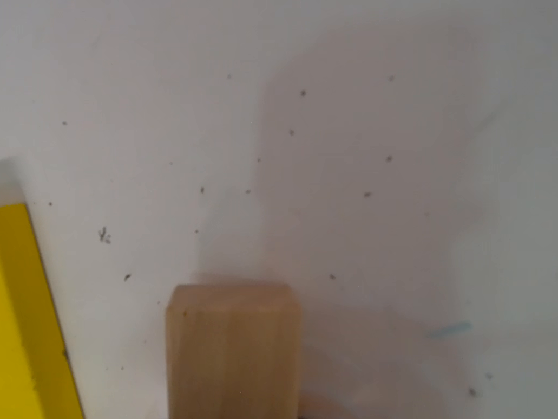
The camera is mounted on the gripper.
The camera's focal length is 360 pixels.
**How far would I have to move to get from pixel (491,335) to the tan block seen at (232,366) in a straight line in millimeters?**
about 59 mm

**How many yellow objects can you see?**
One

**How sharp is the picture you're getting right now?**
It's rather soft and slightly blurry, with muted lighting.

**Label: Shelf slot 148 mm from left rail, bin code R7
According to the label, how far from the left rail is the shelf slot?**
148 mm

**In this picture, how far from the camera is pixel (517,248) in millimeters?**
about 85 mm

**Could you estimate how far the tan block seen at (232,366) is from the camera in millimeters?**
about 76 mm

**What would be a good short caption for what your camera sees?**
Objects on a speckled white surface

